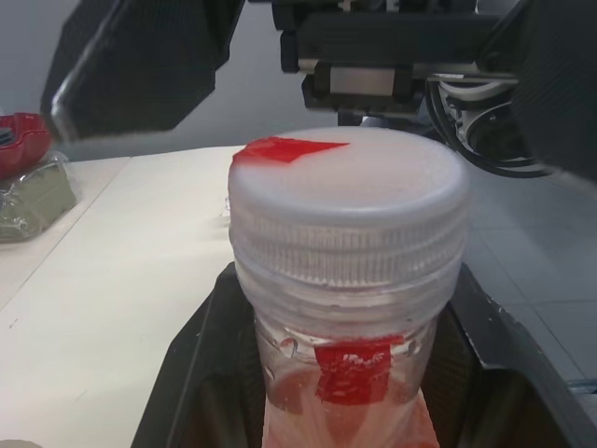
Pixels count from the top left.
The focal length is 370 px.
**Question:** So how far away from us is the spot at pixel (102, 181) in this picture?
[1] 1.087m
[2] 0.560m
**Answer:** 2

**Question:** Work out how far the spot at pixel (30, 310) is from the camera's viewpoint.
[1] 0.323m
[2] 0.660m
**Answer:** 1

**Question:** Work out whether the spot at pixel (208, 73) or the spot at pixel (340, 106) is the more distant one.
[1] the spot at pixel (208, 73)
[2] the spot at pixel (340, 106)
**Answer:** 2

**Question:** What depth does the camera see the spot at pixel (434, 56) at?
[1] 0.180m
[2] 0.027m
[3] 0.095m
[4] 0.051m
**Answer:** 3

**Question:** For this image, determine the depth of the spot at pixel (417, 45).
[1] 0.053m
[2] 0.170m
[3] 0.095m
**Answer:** 3

